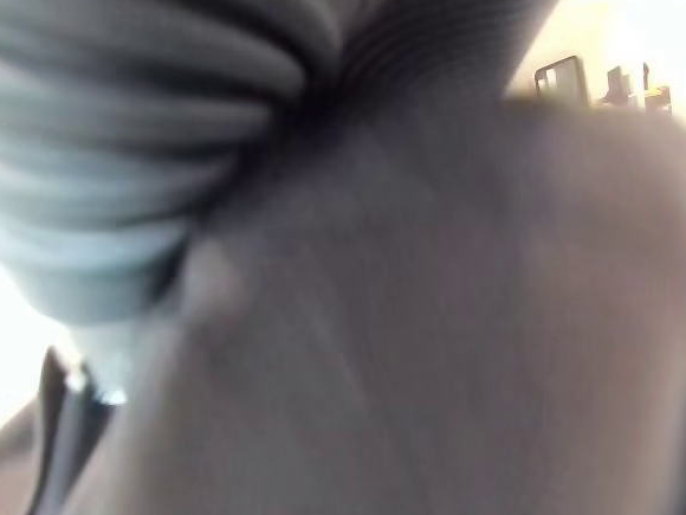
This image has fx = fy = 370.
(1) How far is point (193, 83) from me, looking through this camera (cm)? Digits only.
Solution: 8.2
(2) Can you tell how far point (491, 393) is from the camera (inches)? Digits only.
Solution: 3.6
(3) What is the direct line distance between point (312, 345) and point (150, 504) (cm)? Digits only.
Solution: 5.2
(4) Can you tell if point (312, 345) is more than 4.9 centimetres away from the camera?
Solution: yes
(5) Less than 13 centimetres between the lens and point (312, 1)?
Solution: yes
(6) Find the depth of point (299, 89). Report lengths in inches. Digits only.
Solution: 4.1
